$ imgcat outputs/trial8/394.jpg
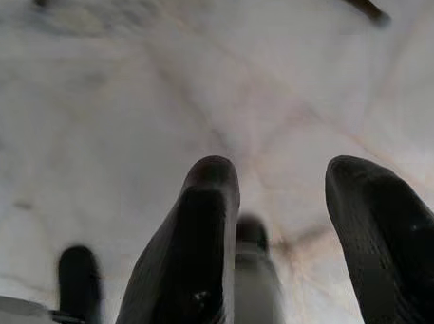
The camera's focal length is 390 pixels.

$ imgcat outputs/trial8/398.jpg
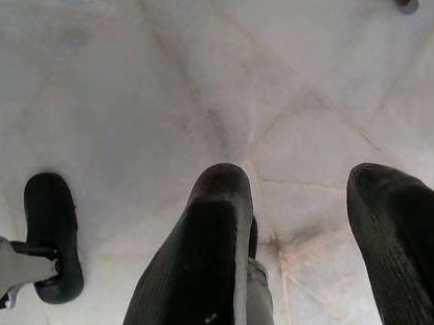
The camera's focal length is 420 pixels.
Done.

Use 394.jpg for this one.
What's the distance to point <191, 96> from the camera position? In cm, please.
69.2 cm
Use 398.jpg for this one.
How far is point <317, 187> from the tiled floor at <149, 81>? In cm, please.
31.3 cm
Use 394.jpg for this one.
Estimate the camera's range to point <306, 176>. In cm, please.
65.4 cm
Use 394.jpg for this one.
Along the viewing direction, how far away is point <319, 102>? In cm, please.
66.3 cm
